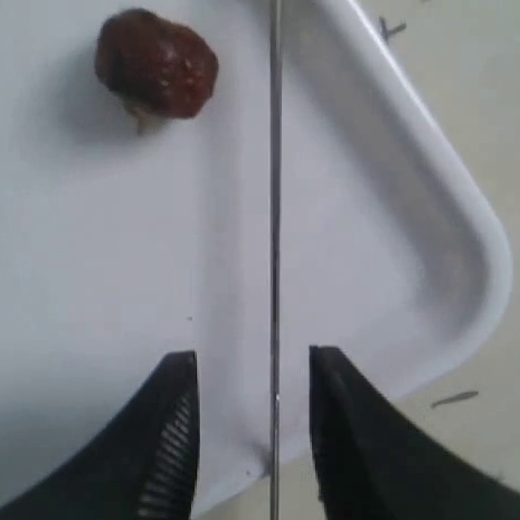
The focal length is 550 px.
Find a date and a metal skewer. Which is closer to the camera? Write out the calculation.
Date: at (157, 62), depth: about 11.2 cm
Metal skewer: at (274, 223), depth: about 14.4 cm
Compare the depths: 11.2 < 14.4
Closer to the camera: date
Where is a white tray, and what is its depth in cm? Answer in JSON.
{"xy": [56, 280], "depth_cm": 15.0}
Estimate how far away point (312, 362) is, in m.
0.109
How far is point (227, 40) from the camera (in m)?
0.131
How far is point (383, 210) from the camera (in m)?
0.143
